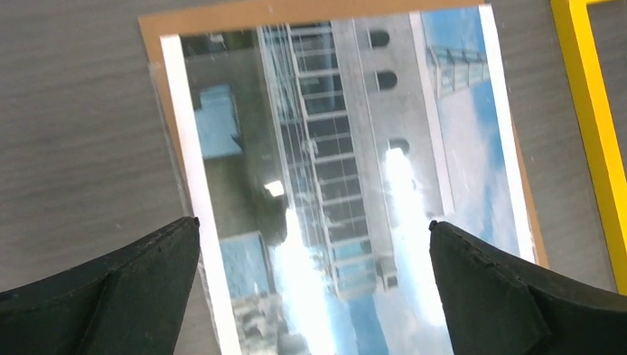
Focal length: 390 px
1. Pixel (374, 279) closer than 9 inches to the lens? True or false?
False
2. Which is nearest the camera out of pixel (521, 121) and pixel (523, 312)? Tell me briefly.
Pretty sure it's pixel (523, 312).
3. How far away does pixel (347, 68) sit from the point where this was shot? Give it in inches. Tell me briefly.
Close to 13.1 inches.
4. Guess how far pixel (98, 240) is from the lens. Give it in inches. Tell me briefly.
I'd estimate 11.4 inches.
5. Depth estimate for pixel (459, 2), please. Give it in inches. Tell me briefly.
Estimated at 14.1 inches.
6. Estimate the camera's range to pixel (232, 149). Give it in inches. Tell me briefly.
Its depth is about 12.3 inches.
